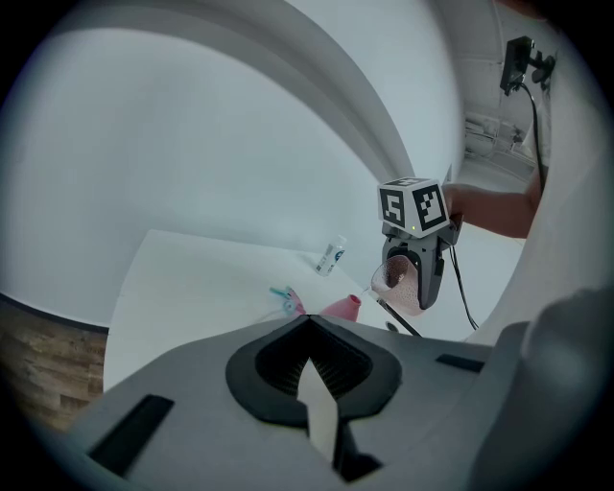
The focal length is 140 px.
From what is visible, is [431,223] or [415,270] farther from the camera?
[415,270]

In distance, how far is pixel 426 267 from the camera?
17.7 centimetres

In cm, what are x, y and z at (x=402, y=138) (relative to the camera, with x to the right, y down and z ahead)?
(43.4, -50.6, 51.5)

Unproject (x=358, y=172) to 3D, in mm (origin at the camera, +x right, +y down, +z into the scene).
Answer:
(256, -392, 693)

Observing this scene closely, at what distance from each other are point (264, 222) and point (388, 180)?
0.862 meters

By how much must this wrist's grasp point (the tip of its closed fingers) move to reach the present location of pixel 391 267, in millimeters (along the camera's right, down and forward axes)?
(150, -14, 145)

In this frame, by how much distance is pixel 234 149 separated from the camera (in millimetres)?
370

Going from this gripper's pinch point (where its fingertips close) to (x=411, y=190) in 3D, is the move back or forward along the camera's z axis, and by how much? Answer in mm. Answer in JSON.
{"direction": "forward", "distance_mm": 38}

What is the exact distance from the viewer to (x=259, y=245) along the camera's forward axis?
23.76 inches

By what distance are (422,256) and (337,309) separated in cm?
16.3

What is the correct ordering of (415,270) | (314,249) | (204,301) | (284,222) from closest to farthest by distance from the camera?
(415,270), (204,301), (284,222), (314,249)

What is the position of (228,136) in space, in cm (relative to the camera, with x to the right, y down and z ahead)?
(-24.2, -33.1, 34.0)

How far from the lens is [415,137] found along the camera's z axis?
1.868 ft

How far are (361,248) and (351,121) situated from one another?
2.870ft

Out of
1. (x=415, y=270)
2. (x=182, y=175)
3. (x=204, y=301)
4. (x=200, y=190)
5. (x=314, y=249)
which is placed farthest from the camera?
(x=314, y=249)

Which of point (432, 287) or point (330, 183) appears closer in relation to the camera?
point (432, 287)

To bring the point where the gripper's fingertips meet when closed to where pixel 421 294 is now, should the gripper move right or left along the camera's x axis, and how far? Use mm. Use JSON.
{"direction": "right", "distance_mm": 163}

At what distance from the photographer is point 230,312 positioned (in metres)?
0.256

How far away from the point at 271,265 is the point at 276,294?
137mm

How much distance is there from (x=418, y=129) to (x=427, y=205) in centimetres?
84.5

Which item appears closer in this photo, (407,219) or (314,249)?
(407,219)

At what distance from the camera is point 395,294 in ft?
0.664

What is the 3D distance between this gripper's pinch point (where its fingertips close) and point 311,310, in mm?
297

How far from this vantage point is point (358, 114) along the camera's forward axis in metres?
0.506

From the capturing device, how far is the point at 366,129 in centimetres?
57.5

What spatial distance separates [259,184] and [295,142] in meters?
0.202

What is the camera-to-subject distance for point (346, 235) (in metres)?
0.922
